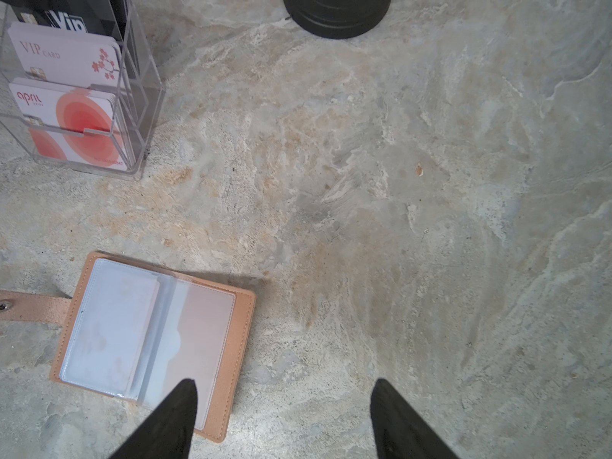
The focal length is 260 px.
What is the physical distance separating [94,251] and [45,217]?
60 millimetres

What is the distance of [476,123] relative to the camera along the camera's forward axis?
280 mm

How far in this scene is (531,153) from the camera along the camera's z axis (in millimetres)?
278

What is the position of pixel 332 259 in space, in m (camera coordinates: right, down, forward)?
(0.023, 0.026, 0.237)

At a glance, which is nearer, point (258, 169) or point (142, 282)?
point (142, 282)

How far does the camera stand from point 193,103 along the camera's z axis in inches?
10.17

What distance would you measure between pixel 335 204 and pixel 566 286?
215mm

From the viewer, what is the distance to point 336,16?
0.28m

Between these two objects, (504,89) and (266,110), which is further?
(504,89)

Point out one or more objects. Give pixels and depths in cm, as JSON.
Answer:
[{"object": "pale card", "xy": [111, 326], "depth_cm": 20.0}]

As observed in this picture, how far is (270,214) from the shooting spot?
24.1cm

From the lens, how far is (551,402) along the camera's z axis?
0.753 feet

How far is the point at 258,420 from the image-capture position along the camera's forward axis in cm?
20.3

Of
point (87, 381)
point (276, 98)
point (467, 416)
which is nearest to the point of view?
point (87, 381)

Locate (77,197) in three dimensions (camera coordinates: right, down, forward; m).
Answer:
(-0.220, -0.029, 0.228)

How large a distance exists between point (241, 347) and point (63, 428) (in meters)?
0.16

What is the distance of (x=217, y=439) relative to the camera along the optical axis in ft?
0.62

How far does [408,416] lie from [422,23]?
0.35 meters
